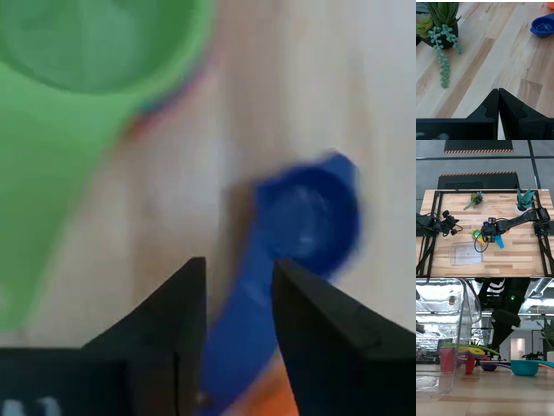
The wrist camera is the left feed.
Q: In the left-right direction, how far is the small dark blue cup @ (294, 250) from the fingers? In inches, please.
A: That's 1.2 in right.
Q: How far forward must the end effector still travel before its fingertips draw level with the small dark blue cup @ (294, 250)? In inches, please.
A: Around 2.2 in forward.
